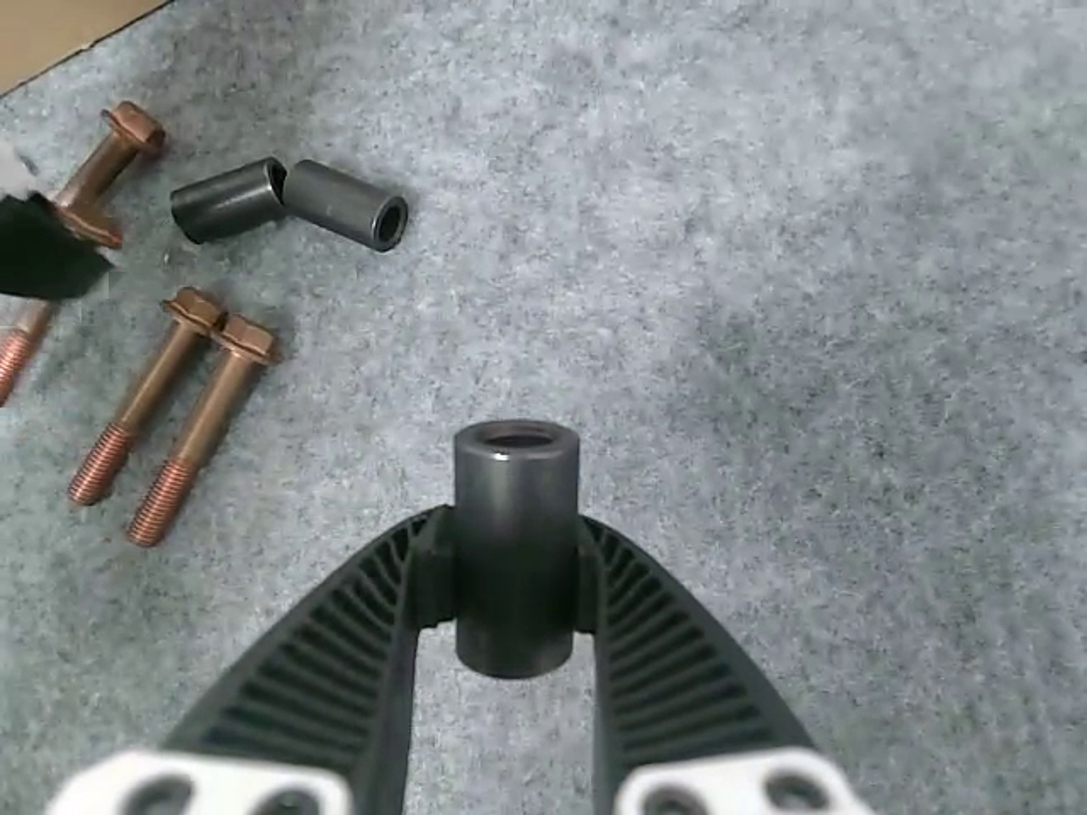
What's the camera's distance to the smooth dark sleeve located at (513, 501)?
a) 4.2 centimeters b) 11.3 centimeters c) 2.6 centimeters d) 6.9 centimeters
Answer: b
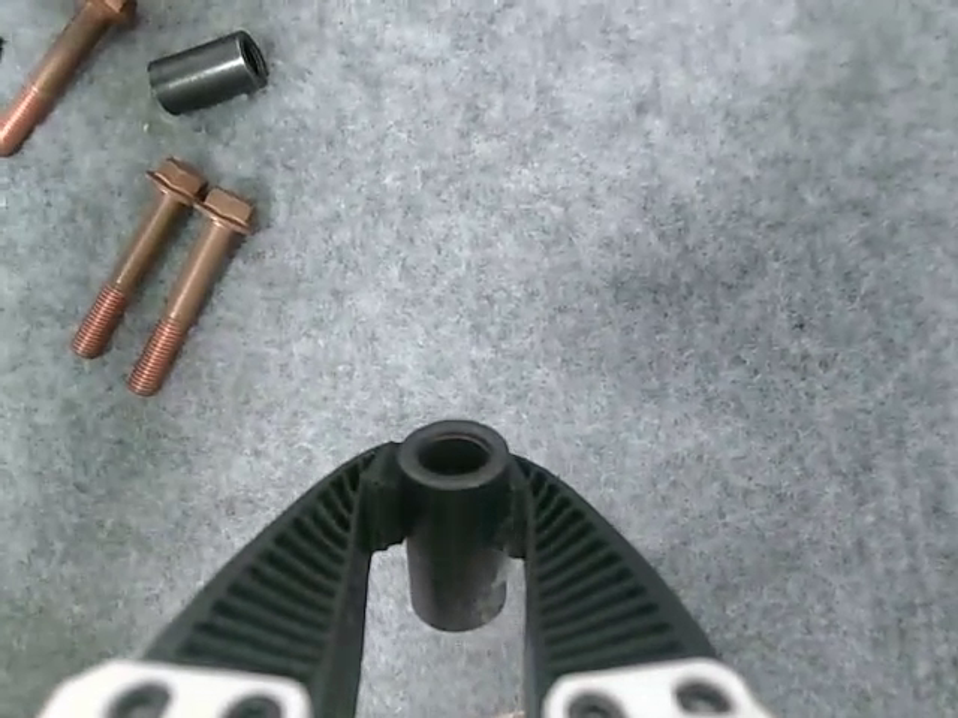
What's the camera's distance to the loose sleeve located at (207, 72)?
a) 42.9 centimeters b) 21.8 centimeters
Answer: b
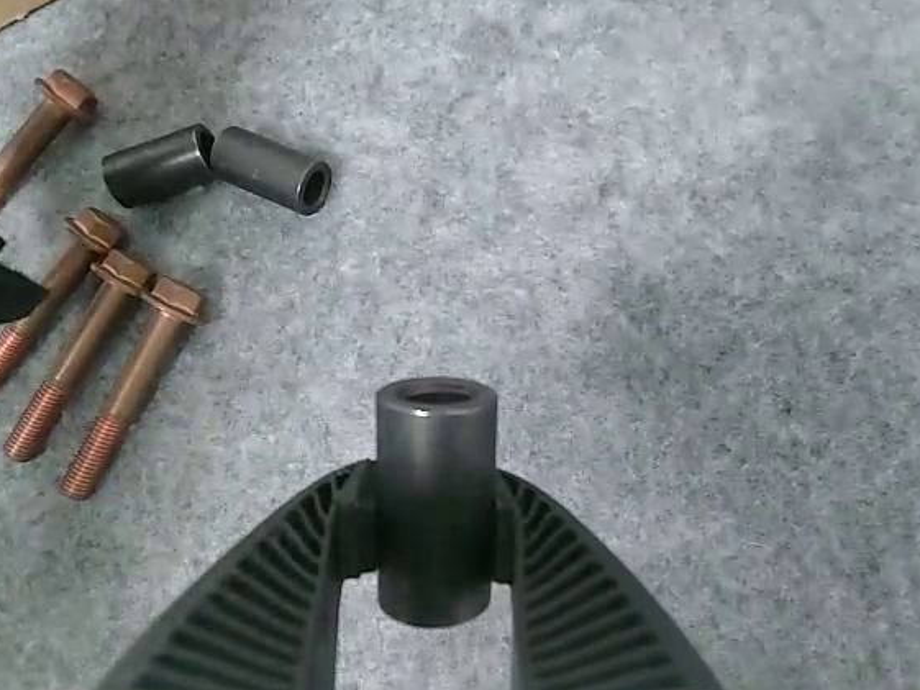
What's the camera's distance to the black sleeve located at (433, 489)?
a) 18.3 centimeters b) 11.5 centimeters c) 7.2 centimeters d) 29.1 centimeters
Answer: b
